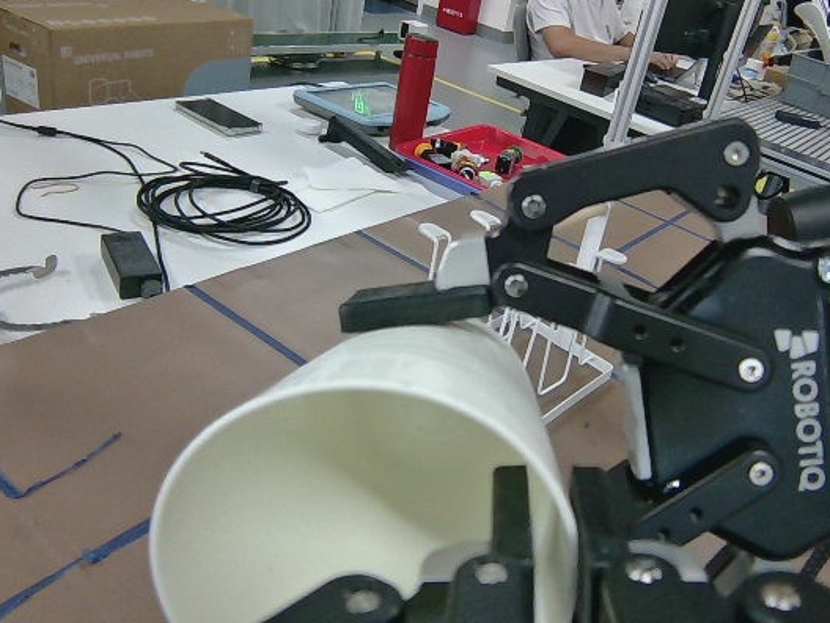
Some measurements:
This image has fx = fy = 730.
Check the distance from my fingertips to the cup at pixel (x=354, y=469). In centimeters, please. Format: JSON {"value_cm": 7.2}
